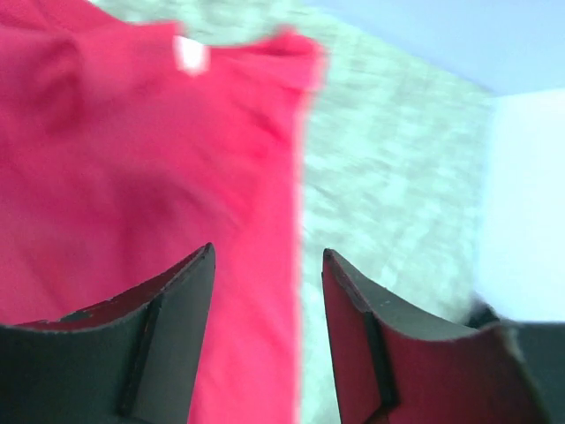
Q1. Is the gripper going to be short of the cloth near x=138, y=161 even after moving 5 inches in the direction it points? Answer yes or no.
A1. No.

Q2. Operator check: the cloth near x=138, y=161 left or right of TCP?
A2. Left.

